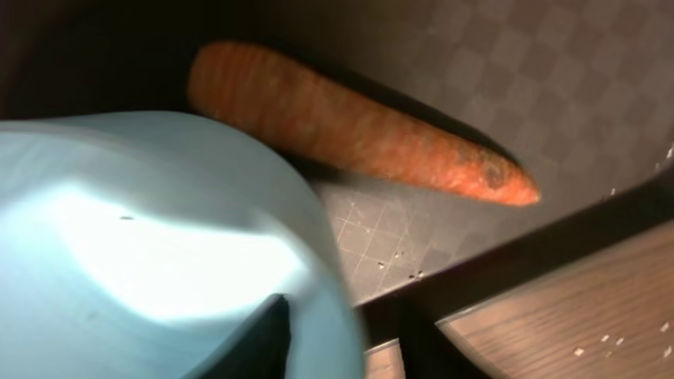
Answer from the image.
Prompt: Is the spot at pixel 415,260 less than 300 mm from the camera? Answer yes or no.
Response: Yes

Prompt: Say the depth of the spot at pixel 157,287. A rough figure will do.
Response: About 131 mm

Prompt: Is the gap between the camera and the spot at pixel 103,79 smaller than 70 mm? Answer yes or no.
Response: No

